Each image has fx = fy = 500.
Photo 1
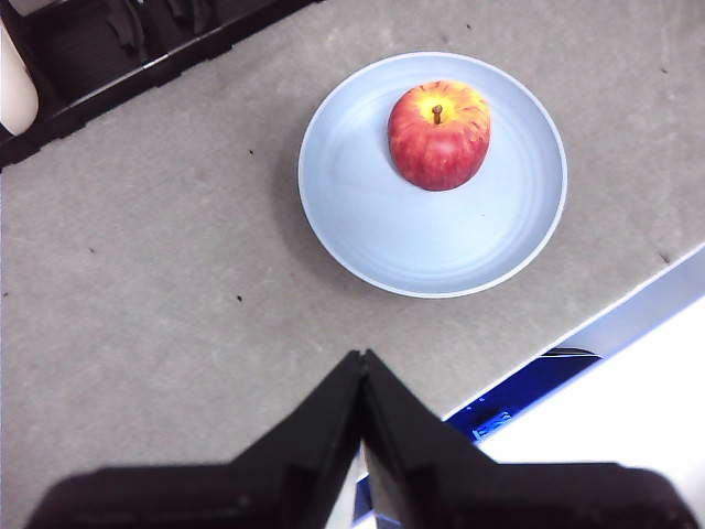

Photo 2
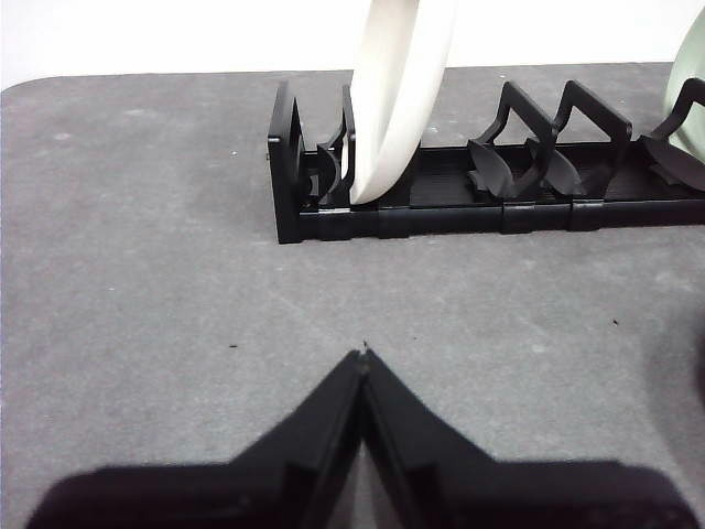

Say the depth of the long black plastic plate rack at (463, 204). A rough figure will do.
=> 355 millimetres
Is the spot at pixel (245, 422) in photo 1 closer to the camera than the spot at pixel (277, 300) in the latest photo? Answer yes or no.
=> no
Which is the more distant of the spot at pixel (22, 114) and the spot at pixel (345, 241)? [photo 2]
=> the spot at pixel (22, 114)
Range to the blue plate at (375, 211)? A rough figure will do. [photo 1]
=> 385 millimetres
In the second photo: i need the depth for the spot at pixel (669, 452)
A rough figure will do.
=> 224 millimetres
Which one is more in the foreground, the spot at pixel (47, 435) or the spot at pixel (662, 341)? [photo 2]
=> the spot at pixel (47, 435)
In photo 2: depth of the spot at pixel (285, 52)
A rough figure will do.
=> 664 millimetres
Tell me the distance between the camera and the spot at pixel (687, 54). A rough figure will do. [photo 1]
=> 414 millimetres
